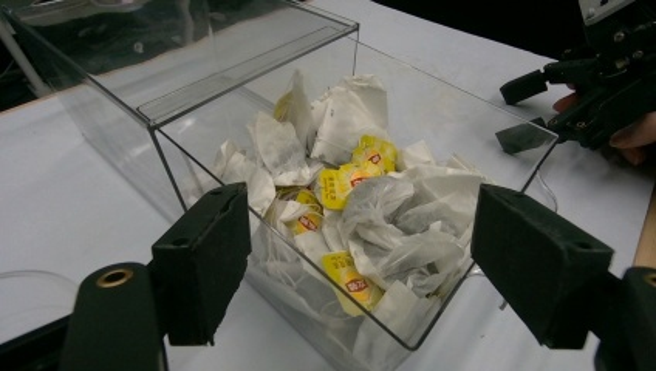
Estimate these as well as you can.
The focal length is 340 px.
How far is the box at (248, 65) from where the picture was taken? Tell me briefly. It's 18.7 cm away.
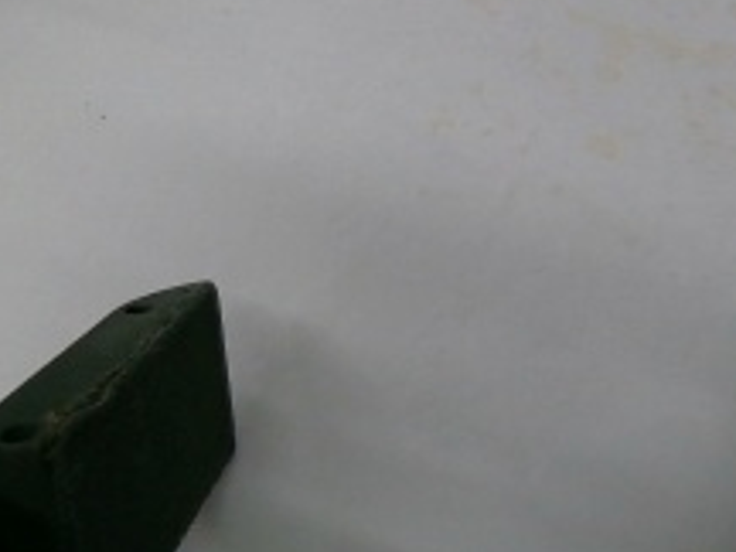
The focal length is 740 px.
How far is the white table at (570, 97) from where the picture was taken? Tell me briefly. It's 12.6 cm away.
